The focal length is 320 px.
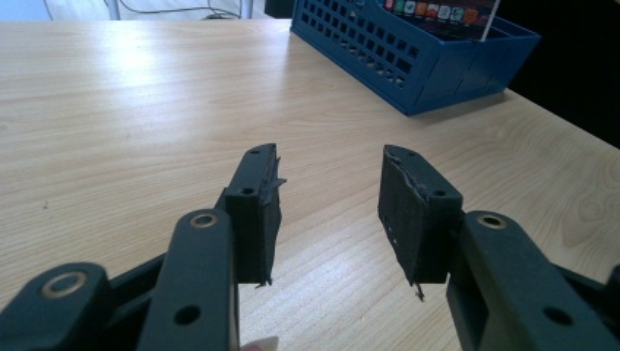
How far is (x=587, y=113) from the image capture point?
56.0cm

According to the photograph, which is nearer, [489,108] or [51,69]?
[51,69]

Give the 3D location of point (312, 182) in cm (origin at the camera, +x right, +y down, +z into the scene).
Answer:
(0.2, 0.5, 25.8)

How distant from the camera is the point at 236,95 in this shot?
0.327m

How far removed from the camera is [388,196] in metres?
0.104

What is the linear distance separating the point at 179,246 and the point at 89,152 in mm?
214

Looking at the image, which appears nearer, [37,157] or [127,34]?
[37,157]

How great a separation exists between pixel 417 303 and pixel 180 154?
0.201m

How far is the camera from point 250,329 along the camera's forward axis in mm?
166

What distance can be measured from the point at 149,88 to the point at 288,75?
0.158 metres

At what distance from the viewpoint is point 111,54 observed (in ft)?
1.101

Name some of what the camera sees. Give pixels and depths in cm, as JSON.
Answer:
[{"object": "basket", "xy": [408, 66], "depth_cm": 36.9}]

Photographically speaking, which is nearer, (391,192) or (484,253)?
(484,253)

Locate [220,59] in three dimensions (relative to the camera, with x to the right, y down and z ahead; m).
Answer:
(-0.108, -0.140, 0.380)

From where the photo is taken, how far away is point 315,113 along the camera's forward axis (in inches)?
13.25

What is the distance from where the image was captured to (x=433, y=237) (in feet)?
0.266

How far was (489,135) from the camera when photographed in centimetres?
38.3
